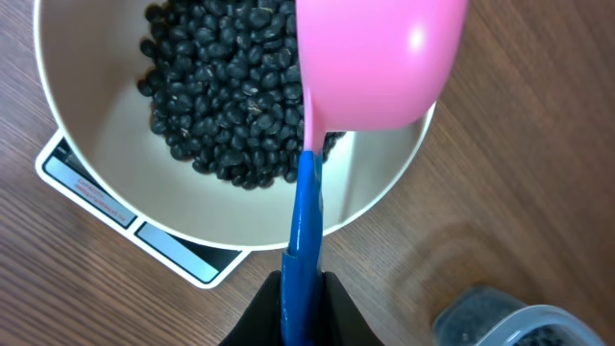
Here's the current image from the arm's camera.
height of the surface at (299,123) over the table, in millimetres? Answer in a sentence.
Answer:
It's 58mm up.
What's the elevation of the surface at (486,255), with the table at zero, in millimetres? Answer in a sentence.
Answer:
It's 0mm up.
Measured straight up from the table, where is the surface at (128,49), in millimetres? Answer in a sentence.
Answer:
Its height is 58mm.
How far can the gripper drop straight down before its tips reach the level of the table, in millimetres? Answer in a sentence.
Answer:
The drop is 159mm.
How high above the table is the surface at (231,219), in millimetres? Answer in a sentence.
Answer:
It's 84mm up.
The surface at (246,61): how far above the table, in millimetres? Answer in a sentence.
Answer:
It's 61mm up.
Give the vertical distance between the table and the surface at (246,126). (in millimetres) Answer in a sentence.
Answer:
It's 61mm up.
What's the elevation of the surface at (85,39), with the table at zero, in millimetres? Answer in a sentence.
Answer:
It's 84mm up.
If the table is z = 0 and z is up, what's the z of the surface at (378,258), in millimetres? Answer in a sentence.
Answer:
Its height is 0mm.
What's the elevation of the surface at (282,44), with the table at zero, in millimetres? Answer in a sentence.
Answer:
Its height is 59mm.
